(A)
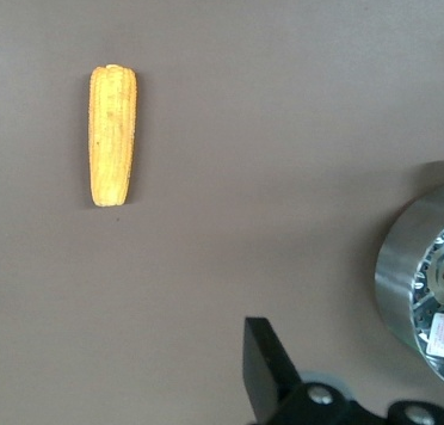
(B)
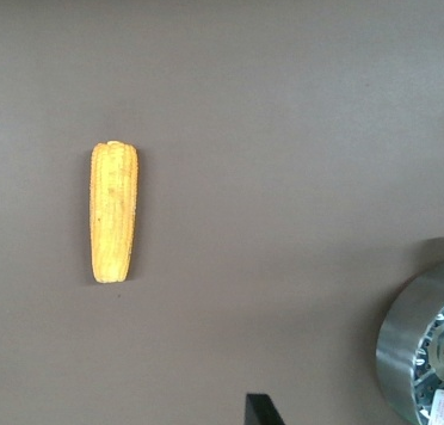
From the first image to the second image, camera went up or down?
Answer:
up
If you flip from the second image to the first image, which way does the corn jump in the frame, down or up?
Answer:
up
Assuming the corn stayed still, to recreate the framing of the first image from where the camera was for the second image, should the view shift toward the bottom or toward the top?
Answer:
toward the bottom
